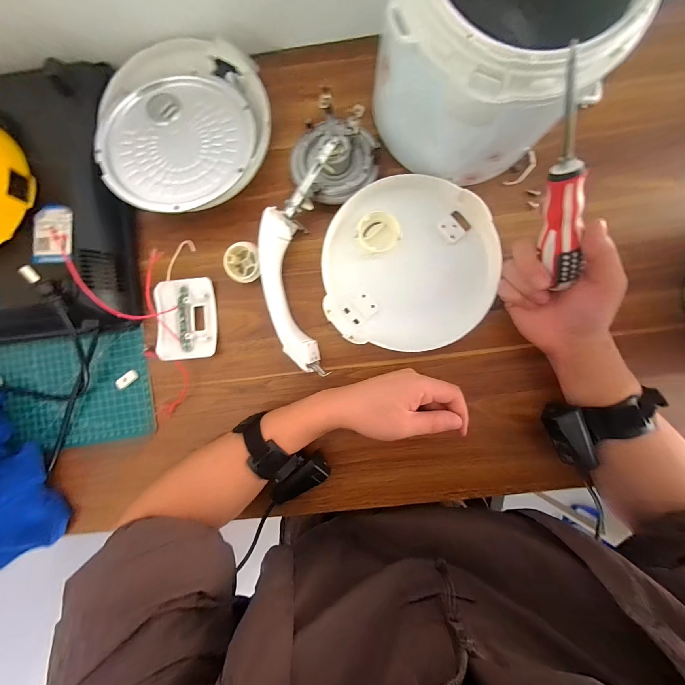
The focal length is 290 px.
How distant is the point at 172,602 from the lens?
0.716 ft

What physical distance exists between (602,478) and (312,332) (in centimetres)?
36.3

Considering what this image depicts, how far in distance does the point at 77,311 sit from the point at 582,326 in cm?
55.9

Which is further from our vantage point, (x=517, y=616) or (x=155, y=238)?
(x=155, y=238)

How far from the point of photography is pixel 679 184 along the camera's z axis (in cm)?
35.9

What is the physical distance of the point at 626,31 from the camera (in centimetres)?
21.5

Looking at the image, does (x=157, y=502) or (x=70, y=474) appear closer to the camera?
(x=157, y=502)

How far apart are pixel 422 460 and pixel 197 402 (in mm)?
294

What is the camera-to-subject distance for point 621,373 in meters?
0.296

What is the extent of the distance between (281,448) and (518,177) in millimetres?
431

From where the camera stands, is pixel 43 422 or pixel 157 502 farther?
pixel 43 422

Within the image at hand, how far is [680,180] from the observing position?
0.359 m

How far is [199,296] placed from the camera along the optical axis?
14.50 inches

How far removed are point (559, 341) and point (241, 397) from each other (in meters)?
0.374

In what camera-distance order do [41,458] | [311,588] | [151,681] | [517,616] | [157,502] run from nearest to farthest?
[151,681], [517,616], [311,588], [157,502], [41,458]

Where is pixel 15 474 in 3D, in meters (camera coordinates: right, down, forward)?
(-0.400, 0.162, 0.357)

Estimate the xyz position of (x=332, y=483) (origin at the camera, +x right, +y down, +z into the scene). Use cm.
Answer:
(-1.3, 17.8, 37.0)

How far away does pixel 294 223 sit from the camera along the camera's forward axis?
0.363m

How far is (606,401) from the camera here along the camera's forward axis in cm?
30.8

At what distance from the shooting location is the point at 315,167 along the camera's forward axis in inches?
13.37

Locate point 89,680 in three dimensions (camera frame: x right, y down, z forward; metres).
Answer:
(-0.155, 0.207, 0.179)

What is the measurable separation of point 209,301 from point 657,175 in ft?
1.982

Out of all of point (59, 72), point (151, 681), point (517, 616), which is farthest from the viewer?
point (59, 72)
